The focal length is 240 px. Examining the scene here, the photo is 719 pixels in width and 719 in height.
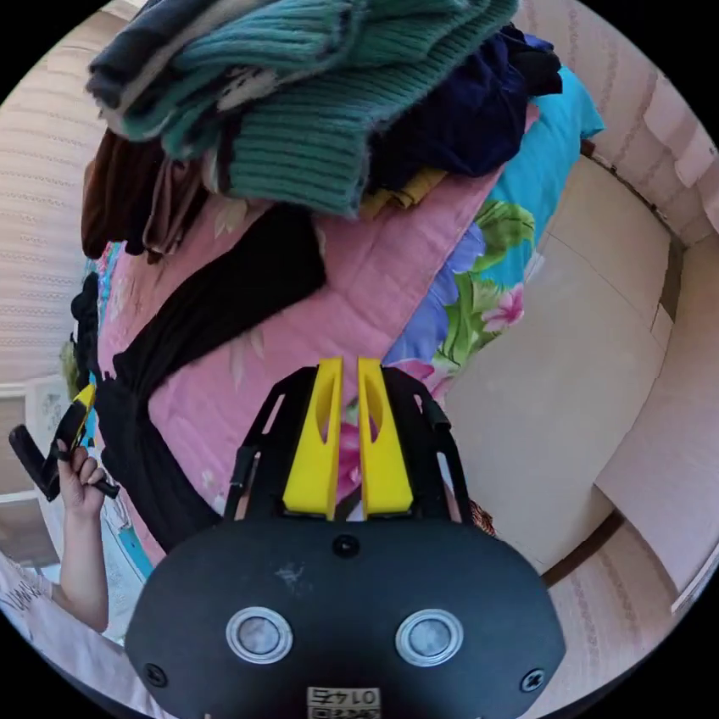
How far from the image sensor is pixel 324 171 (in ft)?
0.387

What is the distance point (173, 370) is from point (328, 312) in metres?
0.287

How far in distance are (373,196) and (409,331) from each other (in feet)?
0.424

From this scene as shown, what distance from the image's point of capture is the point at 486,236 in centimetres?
19.3

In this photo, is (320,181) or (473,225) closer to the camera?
(320,181)

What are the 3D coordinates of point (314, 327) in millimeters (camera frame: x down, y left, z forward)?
(-33, 47, 241)

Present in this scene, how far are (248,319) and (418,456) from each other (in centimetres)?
25.7

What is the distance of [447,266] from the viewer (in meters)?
0.198

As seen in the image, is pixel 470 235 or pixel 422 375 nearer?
pixel 470 235

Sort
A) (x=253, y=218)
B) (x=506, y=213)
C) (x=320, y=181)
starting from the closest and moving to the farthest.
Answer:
(x=320, y=181), (x=506, y=213), (x=253, y=218)

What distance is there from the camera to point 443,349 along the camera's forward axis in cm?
23.2

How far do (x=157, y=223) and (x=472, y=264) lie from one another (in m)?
0.470

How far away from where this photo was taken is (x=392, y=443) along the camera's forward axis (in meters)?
0.076

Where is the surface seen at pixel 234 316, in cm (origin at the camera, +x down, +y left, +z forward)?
(-5.4, 15.6, 27.0)

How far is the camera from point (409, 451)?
0.241 ft

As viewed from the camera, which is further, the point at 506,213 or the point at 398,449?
the point at 506,213

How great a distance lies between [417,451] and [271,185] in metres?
0.177

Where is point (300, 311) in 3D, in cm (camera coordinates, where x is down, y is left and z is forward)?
(-5.1, 6.2, 24.5)

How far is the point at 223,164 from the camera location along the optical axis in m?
0.127

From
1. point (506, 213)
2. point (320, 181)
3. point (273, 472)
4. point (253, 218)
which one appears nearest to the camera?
point (273, 472)

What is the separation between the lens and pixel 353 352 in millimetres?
231

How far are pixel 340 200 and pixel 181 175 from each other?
34.5 cm

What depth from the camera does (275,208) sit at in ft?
0.794
